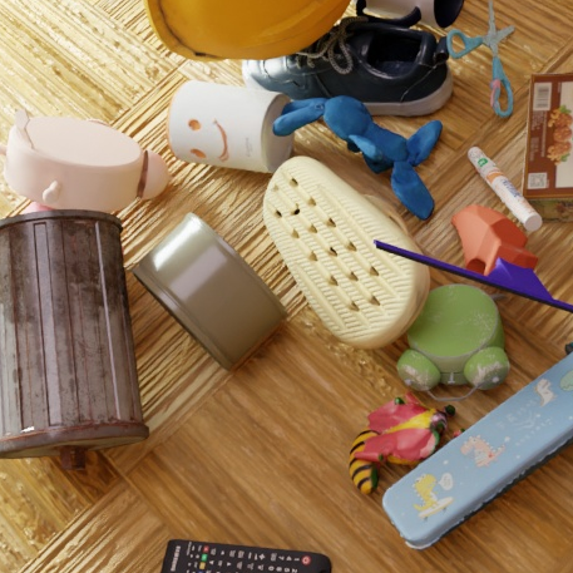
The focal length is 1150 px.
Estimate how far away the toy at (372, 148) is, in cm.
109.5
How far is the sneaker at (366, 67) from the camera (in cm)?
115.0
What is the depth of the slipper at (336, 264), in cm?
103.6
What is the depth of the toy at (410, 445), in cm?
94.4
